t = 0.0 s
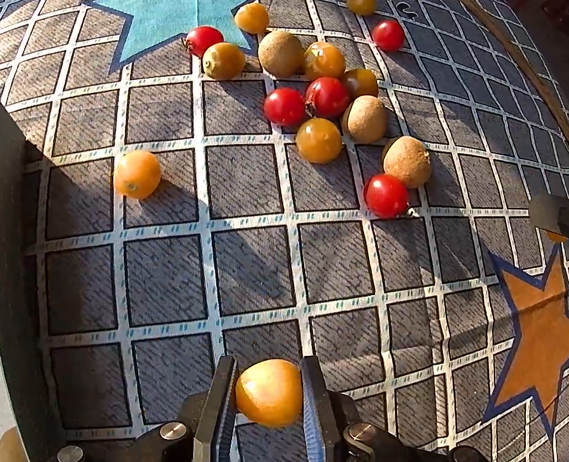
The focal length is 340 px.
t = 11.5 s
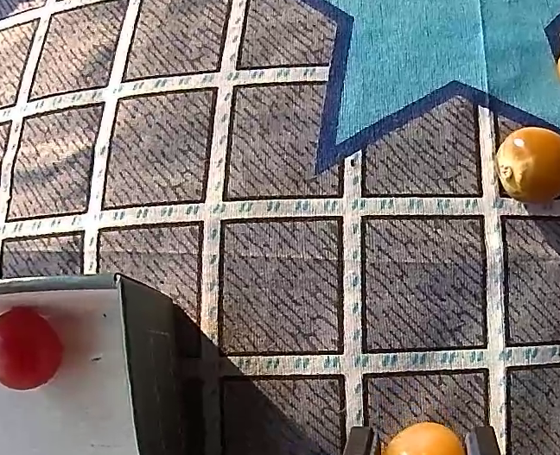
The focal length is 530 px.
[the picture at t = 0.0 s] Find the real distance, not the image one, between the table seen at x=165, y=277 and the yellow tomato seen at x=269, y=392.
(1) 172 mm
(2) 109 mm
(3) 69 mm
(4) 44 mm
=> 3
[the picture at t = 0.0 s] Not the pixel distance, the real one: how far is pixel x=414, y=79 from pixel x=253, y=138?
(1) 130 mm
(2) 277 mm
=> 1
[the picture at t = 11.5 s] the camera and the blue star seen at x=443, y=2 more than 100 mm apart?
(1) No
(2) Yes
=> 2
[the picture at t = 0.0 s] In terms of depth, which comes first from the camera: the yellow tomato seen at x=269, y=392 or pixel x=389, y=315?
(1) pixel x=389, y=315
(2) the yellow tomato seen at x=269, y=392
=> 2
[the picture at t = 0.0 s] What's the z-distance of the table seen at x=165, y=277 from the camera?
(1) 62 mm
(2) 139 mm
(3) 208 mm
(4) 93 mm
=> 2
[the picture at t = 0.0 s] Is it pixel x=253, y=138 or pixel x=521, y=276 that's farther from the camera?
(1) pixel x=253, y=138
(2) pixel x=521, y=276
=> 2
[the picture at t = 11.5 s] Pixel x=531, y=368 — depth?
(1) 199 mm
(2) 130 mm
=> 2
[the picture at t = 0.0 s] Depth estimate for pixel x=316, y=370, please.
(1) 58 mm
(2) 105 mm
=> 2
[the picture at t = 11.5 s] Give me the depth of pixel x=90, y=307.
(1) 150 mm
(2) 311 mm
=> 1
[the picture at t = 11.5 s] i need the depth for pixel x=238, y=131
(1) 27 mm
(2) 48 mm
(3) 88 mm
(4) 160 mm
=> 4
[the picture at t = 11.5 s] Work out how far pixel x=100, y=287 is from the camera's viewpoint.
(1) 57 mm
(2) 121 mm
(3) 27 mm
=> 2
